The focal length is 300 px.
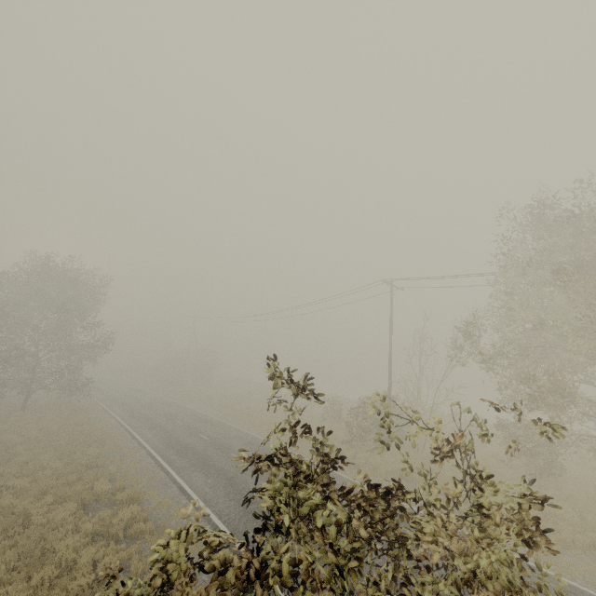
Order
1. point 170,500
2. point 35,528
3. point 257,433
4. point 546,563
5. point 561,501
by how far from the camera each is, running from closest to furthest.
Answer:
point 546,563
point 35,528
point 170,500
point 561,501
point 257,433

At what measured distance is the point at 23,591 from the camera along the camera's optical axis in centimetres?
769

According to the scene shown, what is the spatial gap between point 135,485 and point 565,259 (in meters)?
21.1

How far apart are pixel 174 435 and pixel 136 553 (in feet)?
41.5

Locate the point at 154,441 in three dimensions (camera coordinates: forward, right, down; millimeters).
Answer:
(19812, -9566, 9566)

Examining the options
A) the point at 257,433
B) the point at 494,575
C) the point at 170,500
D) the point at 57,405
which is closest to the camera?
the point at 494,575

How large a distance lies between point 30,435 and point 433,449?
84.5 feet

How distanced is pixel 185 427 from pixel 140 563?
15.5 meters

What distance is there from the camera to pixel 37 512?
11.4 meters

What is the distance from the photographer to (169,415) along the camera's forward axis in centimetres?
2712

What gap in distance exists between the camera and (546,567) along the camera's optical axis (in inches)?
146

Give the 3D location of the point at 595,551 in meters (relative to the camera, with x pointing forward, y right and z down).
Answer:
(10.42, 10.41, 8.87)

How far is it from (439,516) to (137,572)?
9.45m

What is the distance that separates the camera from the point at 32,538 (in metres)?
9.12

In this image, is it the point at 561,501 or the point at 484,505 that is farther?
the point at 561,501

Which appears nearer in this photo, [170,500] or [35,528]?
[35,528]

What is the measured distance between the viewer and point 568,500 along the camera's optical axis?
559 inches

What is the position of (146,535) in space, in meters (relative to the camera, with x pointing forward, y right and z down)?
(10.00, -5.08, 7.98)

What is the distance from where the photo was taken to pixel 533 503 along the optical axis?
133 inches

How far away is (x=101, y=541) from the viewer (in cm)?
952

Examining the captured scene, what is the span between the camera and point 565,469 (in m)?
16.8

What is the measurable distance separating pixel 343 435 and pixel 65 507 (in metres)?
17.4

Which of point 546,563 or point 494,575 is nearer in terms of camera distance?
point 494,575
